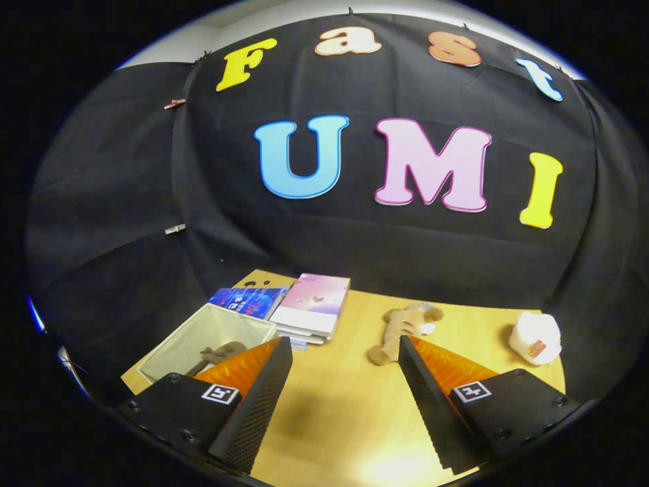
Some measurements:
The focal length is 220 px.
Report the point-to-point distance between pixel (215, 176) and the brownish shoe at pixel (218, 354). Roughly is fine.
779 mm.
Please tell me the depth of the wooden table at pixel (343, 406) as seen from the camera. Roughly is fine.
330 mm.
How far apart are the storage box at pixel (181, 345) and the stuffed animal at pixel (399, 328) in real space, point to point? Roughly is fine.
494 mm.
